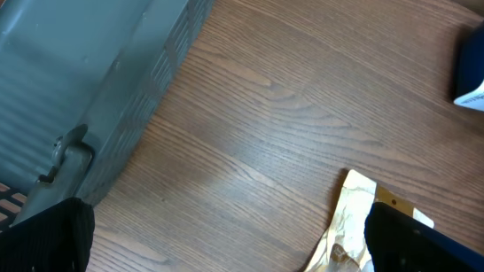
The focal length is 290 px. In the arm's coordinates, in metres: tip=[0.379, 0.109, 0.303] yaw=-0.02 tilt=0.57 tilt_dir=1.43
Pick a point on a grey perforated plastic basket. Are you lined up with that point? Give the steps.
Grey perforated plastic basket: pixel (71, 27)
Spot straight below the gripper: (208, 161)
Gap right in the image: about -0.197 m
Gap up in the image: about 0.184 m
Image right, in the arm's axes = (cos(yaw), sin(yaw)) = (cos(-0.02), sin(-0.02)) = (1.000, -0.020)
Image up, in the arm's axes = (-sin(yaw), cos(yaw)) = (0.020, 1.000)
Move = gap right * image right + gap up * image up = -0.197 * (1.000, -0.020) + 0.184 * (0.020, 1.000) = (-0.193, 0.188) m
New position = tip + move = (0.379, 0.109) + (-0.193, 0.188) = (0.186, 0.297) m
Distance to move = sqrt((-0.193)^2 + 0.188^2) = 0.269 m
Lined up (within 0.02 m)? 0.269 >= 0.02, so no
